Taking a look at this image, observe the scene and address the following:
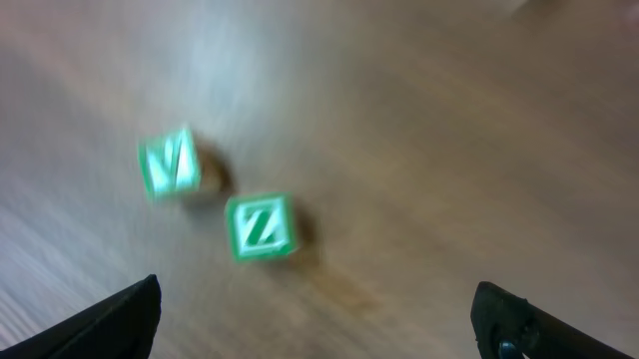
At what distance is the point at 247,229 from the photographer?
15.3cm

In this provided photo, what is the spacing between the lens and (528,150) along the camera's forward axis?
176mm

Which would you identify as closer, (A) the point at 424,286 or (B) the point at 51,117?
(A) the point at 424,286

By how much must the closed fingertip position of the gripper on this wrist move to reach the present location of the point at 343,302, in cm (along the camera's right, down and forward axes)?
(1.5, 3.3, 8.1)

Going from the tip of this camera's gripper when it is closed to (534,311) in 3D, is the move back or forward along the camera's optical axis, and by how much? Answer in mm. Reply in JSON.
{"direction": "back", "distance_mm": 22}

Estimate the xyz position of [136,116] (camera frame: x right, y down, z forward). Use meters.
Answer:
(-0.110, -0.038, 0.196)

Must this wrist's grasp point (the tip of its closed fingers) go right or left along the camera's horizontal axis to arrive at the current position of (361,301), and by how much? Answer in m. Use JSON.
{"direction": "right", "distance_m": 0.025}

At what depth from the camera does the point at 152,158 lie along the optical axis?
161 mm

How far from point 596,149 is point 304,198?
6.36 inches

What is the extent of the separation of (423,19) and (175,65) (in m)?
0.152

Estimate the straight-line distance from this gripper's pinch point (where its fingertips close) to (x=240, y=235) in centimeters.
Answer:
6.9

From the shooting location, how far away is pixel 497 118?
17.9 cm

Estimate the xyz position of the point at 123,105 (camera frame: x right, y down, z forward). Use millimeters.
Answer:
(-119, -45, 198)

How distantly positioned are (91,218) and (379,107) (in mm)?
183

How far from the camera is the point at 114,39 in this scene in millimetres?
203

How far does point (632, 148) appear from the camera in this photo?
173 mm

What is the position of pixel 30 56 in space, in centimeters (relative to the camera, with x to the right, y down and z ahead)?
(-18.4, -7.9, 20.7)

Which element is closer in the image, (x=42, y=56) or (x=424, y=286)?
(x=424, y=286)

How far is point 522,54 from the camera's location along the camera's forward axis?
0.182m

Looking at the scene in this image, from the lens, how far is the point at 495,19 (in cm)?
18.5

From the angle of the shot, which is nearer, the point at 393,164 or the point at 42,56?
the point at 393,164

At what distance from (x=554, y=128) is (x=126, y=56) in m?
0.256

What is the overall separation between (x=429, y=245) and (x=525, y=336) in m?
0.105

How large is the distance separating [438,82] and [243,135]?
117 millimetres

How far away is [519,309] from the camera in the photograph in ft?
0.245
